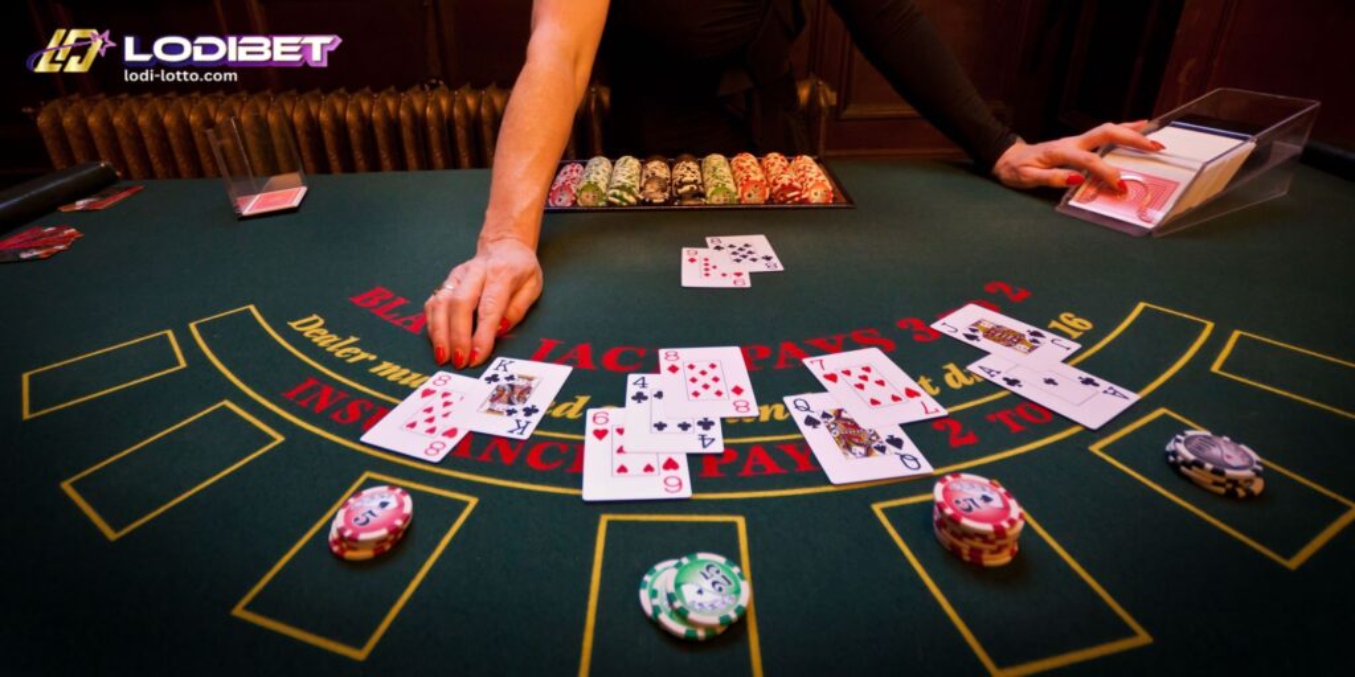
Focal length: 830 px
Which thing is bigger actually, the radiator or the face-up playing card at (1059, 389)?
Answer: radiator
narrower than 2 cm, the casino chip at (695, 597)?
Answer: Nope.
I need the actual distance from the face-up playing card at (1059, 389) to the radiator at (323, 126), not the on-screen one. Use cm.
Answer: 114.8
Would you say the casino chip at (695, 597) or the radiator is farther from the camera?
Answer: radiator
